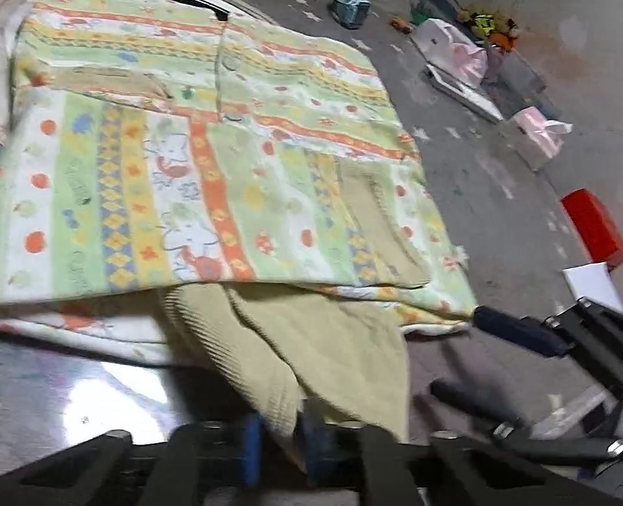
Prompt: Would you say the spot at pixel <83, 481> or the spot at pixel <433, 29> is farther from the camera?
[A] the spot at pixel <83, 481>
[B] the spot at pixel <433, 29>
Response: B

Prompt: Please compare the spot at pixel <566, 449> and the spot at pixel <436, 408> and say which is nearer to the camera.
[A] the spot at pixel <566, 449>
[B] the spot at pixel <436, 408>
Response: A

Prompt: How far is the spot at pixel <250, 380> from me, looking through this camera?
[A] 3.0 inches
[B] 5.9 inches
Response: B

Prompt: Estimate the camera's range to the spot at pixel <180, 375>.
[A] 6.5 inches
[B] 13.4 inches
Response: A

